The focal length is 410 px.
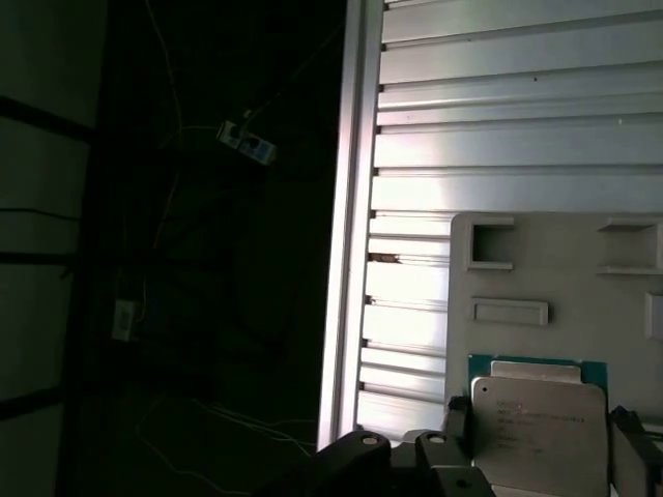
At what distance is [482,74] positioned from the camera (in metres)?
0.271

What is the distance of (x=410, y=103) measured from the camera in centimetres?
28.2

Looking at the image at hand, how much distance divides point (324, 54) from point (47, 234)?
1114 mm

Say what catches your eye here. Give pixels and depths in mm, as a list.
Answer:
- cpu [540,424]: 144 mm

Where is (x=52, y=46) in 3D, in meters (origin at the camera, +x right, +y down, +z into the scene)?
(-0.920, -0.698, 1.347)

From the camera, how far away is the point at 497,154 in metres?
0.266

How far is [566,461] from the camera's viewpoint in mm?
139

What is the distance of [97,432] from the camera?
58.98 inches

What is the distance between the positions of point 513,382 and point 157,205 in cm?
147.9

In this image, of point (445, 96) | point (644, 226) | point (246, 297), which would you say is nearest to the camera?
point (644, 226)

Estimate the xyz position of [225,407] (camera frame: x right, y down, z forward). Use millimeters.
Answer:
(-334, 482, 1305)

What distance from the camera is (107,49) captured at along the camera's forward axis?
154.2 centimetres

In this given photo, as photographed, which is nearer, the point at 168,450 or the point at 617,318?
the point at 617,318

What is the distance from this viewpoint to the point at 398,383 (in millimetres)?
270

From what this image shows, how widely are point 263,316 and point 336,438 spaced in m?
1.021

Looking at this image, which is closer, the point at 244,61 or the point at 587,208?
the point at 587,208

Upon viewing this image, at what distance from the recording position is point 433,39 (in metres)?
0.281

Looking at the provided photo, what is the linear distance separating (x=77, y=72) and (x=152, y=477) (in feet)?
4.704
